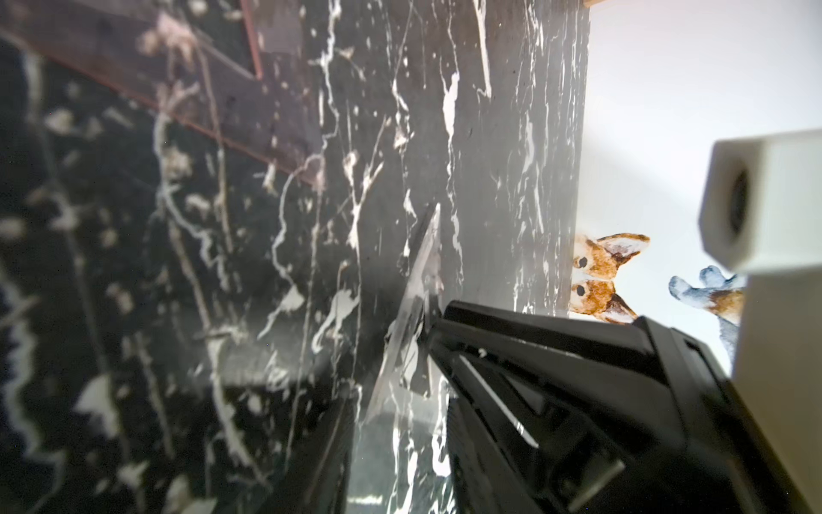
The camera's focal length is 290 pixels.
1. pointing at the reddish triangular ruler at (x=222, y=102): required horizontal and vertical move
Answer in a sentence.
The in-plane displacement between the gripper axis and the reddish triangular ruler at (x=222, y=102) amounts to 4 centimetres left and 9 centimetres up.
